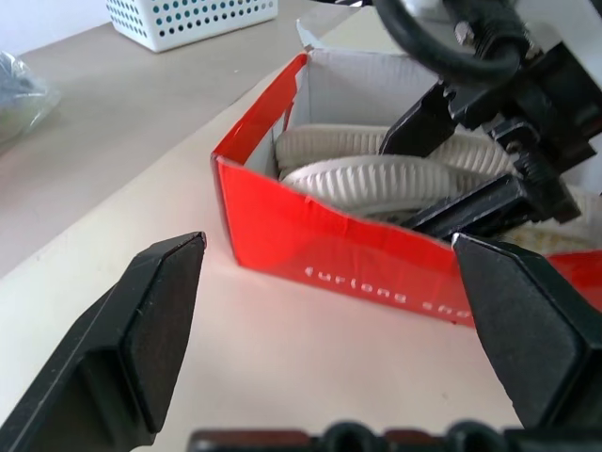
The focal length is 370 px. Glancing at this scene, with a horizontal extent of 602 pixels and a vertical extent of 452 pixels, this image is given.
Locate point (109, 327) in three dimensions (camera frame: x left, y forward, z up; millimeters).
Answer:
(32, 62, -17)

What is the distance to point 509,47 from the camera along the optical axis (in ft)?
0.387

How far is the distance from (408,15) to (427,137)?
11.9cm

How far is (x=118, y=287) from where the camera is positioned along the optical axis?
70mm

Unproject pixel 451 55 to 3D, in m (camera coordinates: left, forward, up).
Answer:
(-0.042, 0.100, 0.047)

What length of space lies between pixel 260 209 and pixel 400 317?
0.094 metres

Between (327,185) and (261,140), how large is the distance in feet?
0.199

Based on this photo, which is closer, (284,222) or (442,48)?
(442,48)

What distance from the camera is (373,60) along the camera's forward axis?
24.3 centimetres

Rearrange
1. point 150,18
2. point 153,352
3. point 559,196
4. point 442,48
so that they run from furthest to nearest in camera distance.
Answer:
1. point 150,18
2. point 559,196
3. point 442,48
4. point 153,352

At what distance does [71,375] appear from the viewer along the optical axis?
0.056 metres

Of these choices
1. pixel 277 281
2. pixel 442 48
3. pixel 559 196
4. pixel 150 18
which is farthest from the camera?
pixel 150 18

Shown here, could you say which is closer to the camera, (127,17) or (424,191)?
(424,191)

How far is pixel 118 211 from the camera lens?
0.270m

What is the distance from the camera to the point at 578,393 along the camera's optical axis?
0.061 metres

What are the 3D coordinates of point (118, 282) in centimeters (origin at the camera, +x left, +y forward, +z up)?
(3.5, 7.1, -1.1)

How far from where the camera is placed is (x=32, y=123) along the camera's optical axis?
1.158ft

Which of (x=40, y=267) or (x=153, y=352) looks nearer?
(x=153, y=352)

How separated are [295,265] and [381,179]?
0.064m

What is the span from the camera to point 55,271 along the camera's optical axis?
0.761 feet

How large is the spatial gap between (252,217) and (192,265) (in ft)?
0.297

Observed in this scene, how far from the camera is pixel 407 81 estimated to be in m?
0.244

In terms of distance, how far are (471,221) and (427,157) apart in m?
0.081
